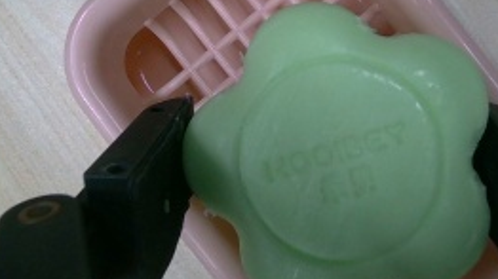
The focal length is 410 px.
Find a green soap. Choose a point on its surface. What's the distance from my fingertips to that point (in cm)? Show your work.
Where the fingertips would meet: at (319, 116), depth ≈ 11.2 cm
Green soap: at (329, 145), depth ≈ 6.8 cm
Forward = object depth - fingertip depth = 6.8 - 11.2 = -4.4 cm
Right of the fingertips ≈ -0.2 cm
Down from the fingertips ≈ 0.2 cm
Distance = sqrt(forward^2 + right^2 + down^2) = sqrt((-4.4)^2 + (-0.2)^2 + 0.2^2) = 4.4 cm
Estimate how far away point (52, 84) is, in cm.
13.7
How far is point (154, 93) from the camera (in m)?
0.12
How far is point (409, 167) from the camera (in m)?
0.07
